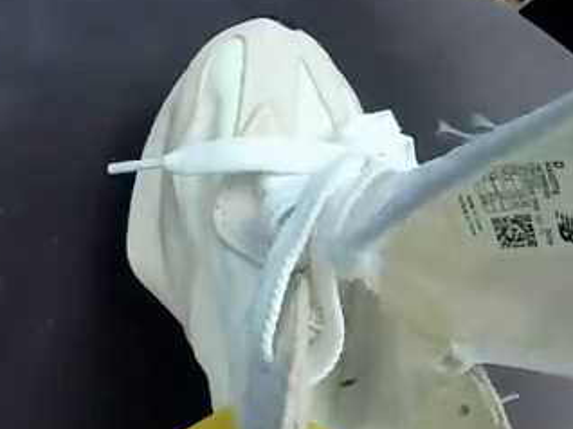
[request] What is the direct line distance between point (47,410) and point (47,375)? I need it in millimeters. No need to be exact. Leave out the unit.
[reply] 20
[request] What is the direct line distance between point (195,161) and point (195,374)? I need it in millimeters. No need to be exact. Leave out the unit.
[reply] 134
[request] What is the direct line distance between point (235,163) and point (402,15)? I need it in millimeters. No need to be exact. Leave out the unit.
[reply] 300
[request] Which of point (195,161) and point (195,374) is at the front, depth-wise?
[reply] point (195,161)
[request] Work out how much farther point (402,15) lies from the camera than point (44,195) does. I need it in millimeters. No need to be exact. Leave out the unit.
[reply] 125
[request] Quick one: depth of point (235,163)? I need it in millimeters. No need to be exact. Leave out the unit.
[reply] 101
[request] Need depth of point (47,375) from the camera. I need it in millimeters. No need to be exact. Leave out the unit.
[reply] 163
